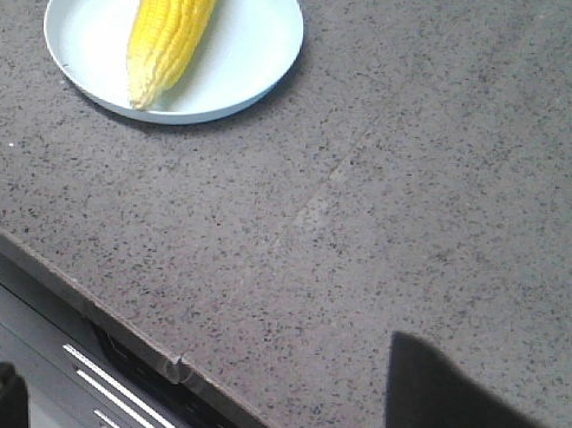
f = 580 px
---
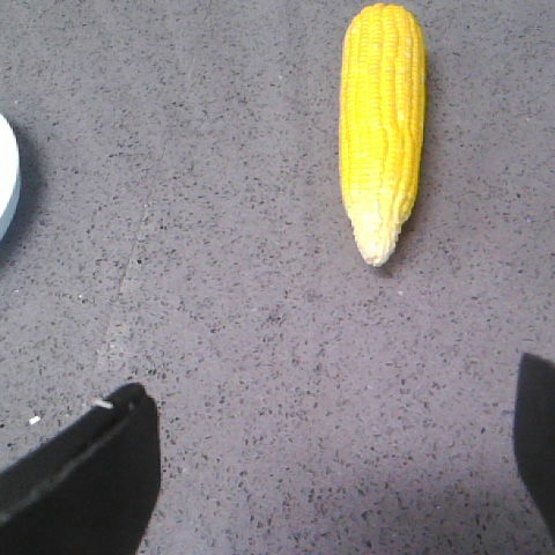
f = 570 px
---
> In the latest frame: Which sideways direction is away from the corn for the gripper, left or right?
Left
